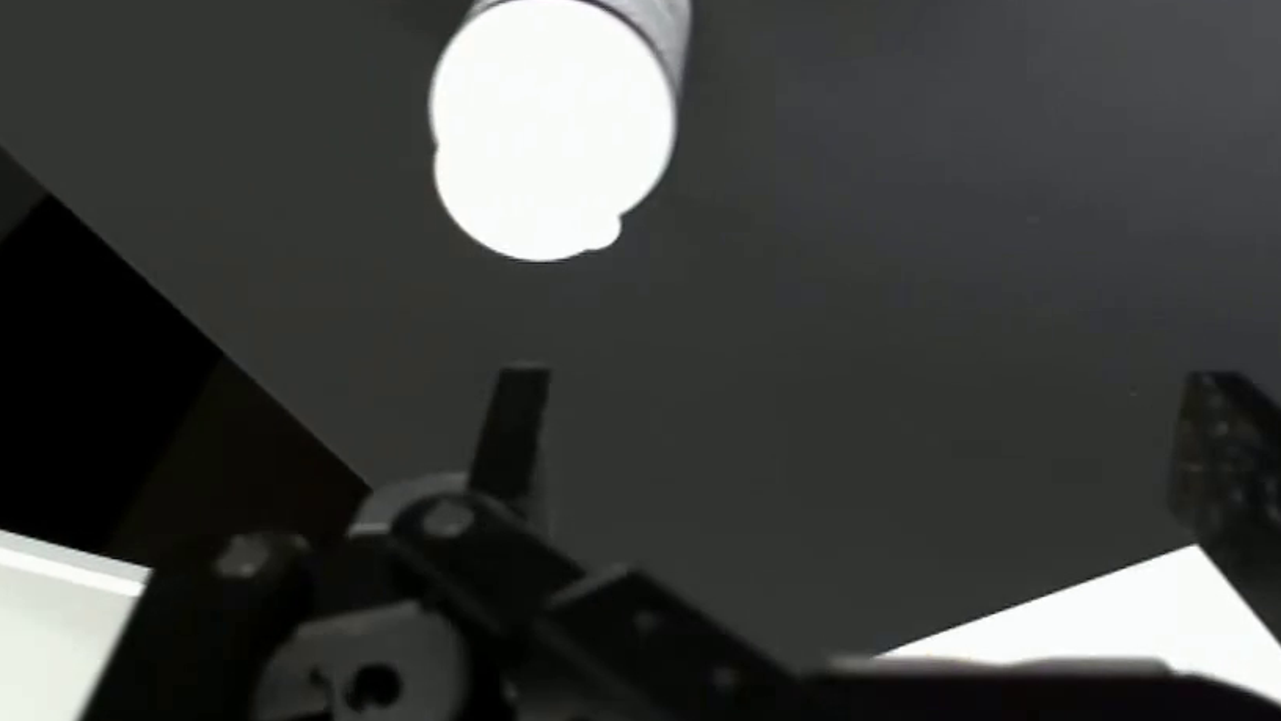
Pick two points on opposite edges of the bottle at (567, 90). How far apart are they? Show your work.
Real span ≈ 5.6 cm
Opposite edges: (460, 24), (673, 155)
Span in pixels = sqrt((673 - 460)^2 + (155 - 24)^2) = 250 px
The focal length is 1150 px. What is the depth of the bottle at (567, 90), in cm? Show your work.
Distance = focal length * real span / span in pixels = 1150 * 5.6 / 250 = 25.8 cm
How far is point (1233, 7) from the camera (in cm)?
30.9
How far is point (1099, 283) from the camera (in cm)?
36.1
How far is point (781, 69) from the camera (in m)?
0.329
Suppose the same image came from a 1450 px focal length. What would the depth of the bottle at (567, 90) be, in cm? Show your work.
Distance = focal length * real span / span in pixels = 1450 * 5.6 / 250 = 32.5 cm
